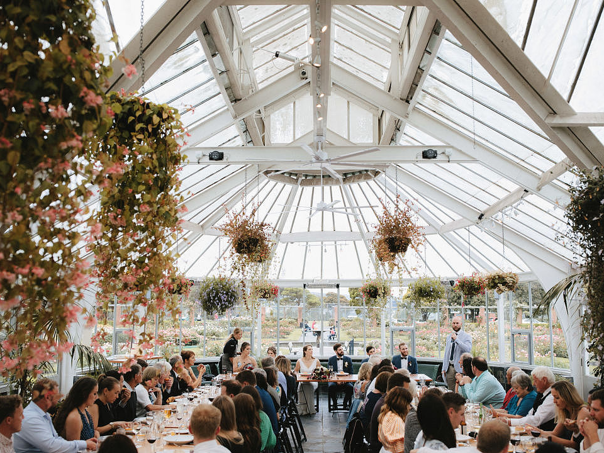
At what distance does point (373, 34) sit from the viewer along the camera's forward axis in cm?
773

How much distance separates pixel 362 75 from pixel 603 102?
4035 mm

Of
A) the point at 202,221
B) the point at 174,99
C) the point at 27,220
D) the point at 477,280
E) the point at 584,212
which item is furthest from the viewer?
the point at 202,221

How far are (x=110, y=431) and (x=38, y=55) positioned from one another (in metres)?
4.80

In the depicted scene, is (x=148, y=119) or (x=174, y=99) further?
(x=174, y=99)

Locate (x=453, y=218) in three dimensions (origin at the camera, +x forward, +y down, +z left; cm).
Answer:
(1316, -21, -382)

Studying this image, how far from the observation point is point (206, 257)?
615 inches

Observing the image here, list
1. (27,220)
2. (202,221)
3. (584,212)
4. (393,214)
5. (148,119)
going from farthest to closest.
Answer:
(202,221), (393,214), (584,212), (148,119), (27,220)

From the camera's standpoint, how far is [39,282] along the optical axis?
182 centimetres

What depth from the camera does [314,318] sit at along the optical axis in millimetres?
16996

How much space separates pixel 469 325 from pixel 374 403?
9.87 metres

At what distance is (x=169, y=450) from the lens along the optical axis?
4.79m

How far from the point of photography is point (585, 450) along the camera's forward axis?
4331 millimetres

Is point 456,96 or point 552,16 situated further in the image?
point 456,96

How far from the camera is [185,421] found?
19.6 feet

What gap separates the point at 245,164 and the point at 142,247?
7467 millimetres

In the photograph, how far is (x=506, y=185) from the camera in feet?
31.8

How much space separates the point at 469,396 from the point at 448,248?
767cm

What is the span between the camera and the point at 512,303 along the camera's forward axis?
13995 mm

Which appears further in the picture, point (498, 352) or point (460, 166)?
point (498, 352)

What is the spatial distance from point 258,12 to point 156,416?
5264 millimetres

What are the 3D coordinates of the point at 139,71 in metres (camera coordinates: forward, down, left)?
(5.50, -1.62, 1.69)

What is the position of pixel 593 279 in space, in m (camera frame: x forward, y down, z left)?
(4.60, 0.46, -2.57)
